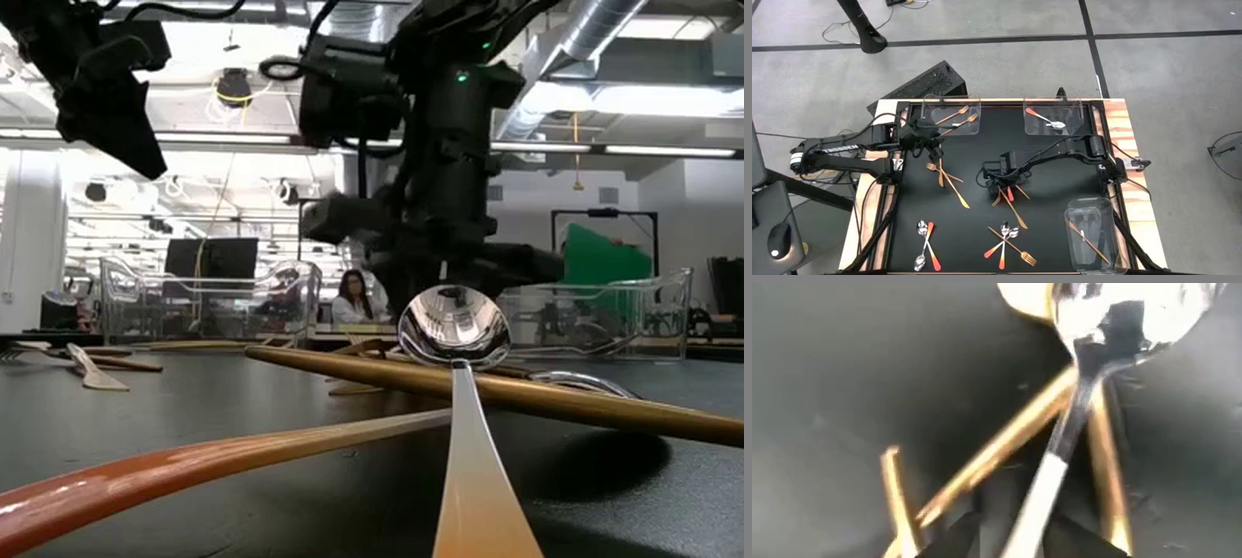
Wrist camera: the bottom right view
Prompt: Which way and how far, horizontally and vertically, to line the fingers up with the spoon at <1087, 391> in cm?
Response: Right by 2 centimetres; up by 4 centimetres

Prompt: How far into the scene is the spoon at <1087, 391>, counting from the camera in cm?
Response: 9 centimetres

